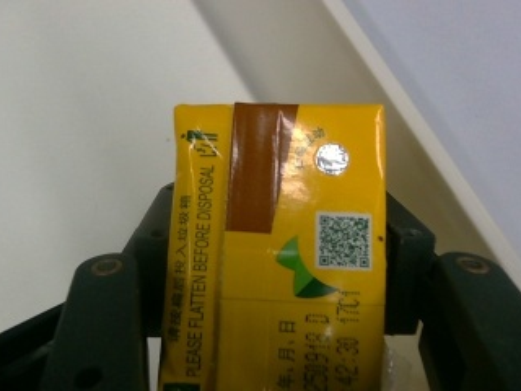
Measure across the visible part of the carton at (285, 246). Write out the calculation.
Real size ≈ 4.5 cm
Endpoints: (168, 246), (385, 246)
Size in pixels = 385 - 168 = 217 px
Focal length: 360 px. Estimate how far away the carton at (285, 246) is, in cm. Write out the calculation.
Distance from the camera = focal length * real size / size in pixels = 360 * 4.5 / 217 = 7.5 cm
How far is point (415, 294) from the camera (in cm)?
7.6
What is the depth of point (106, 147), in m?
0.179
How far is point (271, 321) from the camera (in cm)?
7.0
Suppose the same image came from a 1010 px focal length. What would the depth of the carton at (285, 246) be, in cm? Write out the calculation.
Distance from the camera = focal length * real size / size in pixels = 1010 * 4.5 / 217 = 20.9 cm
